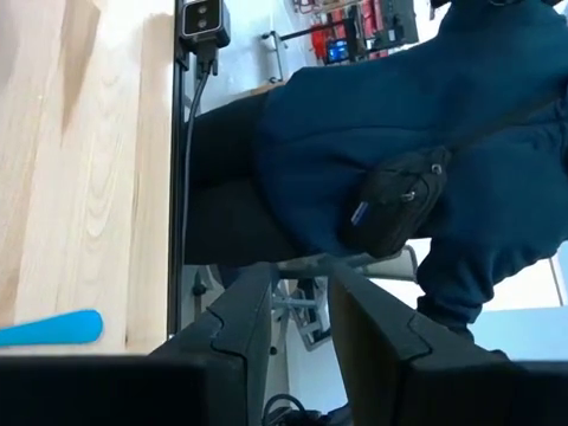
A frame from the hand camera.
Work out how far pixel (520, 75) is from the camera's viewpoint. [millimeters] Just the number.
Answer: 452
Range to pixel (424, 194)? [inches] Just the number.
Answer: 18
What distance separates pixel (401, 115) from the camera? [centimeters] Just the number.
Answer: 49
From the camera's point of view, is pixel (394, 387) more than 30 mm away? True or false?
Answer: true
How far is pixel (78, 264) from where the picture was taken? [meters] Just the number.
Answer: 0.24
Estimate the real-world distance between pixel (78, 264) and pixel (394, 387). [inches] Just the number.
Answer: 9
